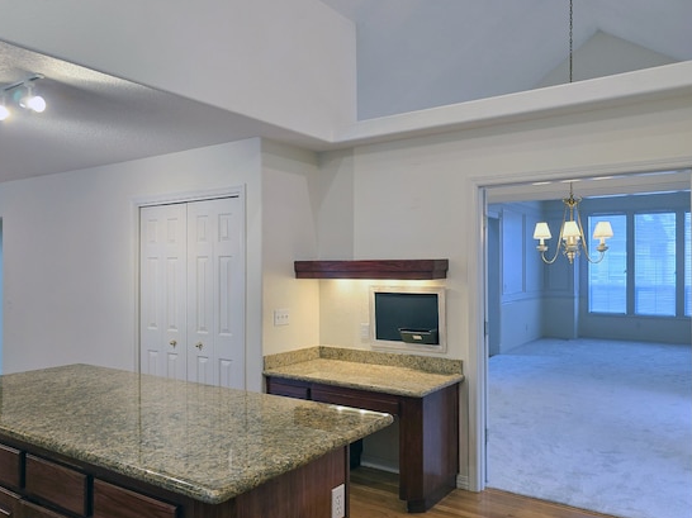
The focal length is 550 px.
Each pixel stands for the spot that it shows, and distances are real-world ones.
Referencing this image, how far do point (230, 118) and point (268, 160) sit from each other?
0.61m

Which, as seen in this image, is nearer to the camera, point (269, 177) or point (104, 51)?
point (104, 51)

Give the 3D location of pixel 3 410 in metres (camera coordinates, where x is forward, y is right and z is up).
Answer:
(2.19, -1.37, -0.61)

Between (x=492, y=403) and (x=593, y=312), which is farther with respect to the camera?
(x=593, y=312)

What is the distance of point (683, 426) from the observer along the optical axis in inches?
201

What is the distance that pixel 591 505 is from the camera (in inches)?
135

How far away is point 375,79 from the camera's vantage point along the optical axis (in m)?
4.87

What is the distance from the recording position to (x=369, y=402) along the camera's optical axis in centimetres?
351

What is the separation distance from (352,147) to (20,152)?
2.66 m

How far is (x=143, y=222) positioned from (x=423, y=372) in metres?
2.64

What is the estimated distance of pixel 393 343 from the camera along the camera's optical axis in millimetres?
4050

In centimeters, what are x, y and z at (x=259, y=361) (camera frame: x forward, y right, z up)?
(393, -62, -74)

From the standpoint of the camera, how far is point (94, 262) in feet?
16.4

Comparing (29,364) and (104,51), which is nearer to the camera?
(104,51)

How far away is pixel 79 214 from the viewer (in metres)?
5.14

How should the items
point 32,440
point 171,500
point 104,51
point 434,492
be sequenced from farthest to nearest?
1. point 434,492
2. point 104,51
3. point 32,440
4. point 171,500

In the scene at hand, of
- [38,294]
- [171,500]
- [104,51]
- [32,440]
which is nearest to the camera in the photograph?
[171,500]

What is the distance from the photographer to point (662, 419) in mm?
5336

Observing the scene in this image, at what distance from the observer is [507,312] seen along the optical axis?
989 centimetres

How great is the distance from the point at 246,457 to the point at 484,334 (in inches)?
98.3

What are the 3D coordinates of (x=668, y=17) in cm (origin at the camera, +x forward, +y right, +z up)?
(481, 280, 210)

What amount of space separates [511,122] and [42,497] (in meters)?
3.21

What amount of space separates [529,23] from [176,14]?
3.76 metres
